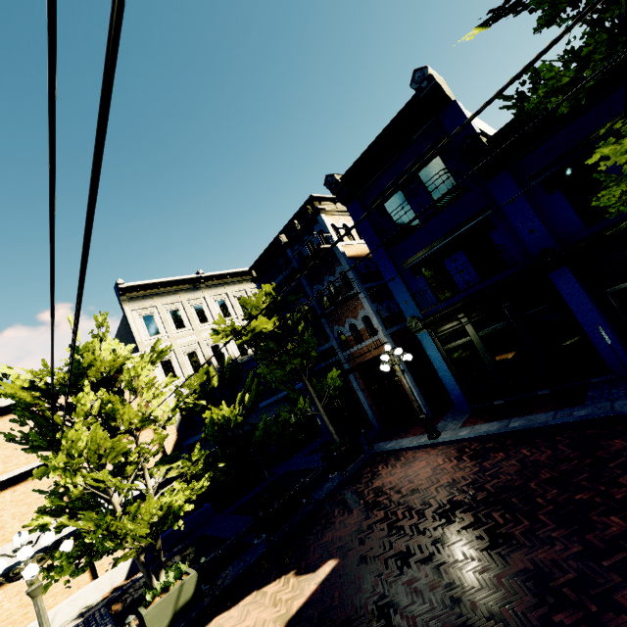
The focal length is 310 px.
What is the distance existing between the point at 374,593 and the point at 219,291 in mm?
19800

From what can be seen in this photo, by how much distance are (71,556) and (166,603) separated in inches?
101

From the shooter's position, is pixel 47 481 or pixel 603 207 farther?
pixel 47 481

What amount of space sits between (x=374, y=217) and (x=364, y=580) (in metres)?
12.3

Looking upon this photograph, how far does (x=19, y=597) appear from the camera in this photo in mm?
11219

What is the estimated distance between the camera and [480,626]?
433 centimetres

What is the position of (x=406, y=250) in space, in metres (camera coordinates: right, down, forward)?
(3.86, -2.63, 13.06)

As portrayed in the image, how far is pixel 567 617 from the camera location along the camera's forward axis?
12.9 ft

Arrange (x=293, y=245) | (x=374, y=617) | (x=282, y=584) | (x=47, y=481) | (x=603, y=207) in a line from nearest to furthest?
(x=374, y=617), (x=282, y=584), (x=603, y=207), (x=47, y=481), (x=293, y=245)

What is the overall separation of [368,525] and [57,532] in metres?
7.52

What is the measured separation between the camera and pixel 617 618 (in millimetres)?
3668

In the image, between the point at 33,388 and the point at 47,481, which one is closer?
the point at 33,388

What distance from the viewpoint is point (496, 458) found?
8.26 m

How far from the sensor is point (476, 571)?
5207 mm

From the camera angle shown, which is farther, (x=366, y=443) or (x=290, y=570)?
(x=366, y=443)

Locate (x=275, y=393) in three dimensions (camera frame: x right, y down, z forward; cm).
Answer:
(-262, 555, 2178)

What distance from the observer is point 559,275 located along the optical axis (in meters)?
9.48

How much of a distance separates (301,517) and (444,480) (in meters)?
4.83

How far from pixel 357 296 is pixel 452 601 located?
1183 cm

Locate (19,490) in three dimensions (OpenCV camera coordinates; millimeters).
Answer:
(-11555, 6941, 12305)

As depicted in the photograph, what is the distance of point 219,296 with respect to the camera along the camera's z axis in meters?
22.6

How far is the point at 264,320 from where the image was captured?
11984 millimetres

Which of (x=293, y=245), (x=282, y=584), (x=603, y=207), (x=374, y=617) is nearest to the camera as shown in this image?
(x=374, y=617)
